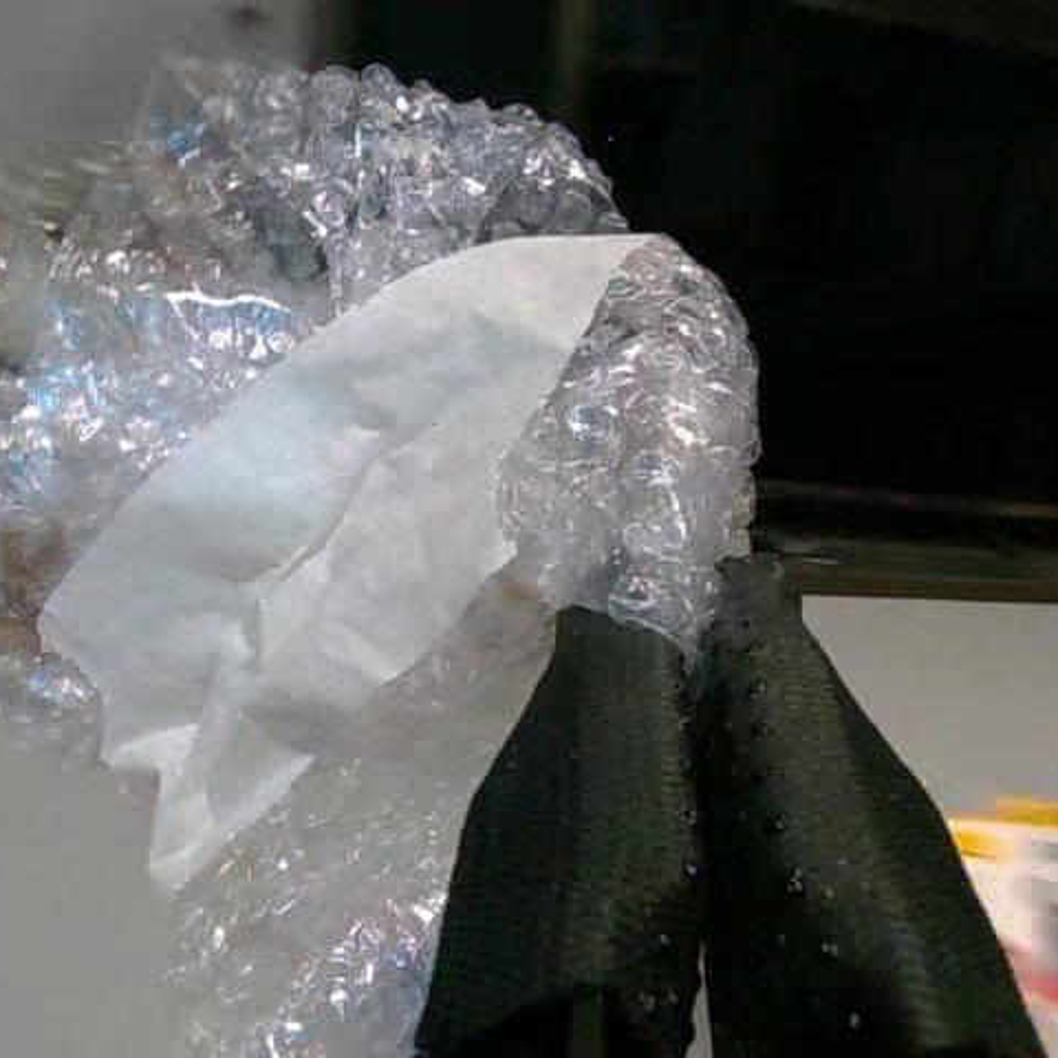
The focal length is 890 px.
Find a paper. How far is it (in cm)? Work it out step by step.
Location: (296, 556)
Edge pixels: (103, 746), (628, 235)
Apparent size = √((628 − 103)² + (746 − 235)²) = 733 px
True size ≈ 10.4 cm
Depth = focal length × true size ÷ apparent size = 890 × 10.4 ÷ 733 = 12.6 cm
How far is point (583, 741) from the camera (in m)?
0.064
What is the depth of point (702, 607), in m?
0.084
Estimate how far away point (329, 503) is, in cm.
11.6
